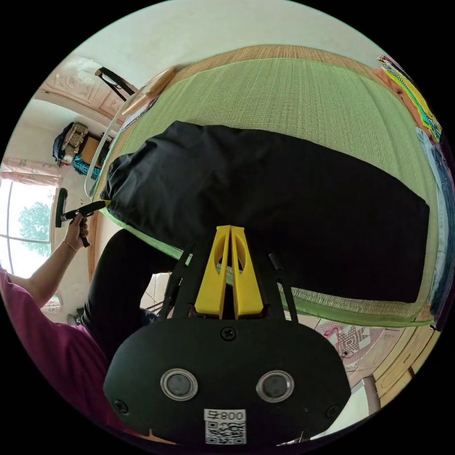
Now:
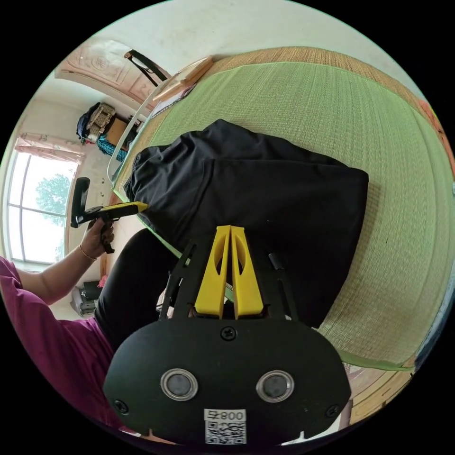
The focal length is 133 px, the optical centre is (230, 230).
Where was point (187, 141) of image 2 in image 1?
[151, 143]
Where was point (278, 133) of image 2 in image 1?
[223, 122]
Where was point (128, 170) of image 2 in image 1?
[104, 181]
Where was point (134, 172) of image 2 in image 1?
[108, 180]
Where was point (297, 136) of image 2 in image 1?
[238, 120]
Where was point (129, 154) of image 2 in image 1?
[103, 168]
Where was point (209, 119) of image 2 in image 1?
[169, 123]
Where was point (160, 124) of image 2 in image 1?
[130, 135]
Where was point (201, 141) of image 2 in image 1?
[161, 141]
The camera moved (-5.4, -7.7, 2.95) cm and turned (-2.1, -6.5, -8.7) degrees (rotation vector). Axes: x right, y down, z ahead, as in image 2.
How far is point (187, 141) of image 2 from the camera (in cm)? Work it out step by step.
In image 1: (151, 143)
Lens distortion: too large to triangulate
Estimated depth ~ 32.3 cm
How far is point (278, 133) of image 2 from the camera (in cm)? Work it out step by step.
In image 1: (223, 122)
Lens distortion: too large to triangulate
Estimated depth ~ 25.2 cm
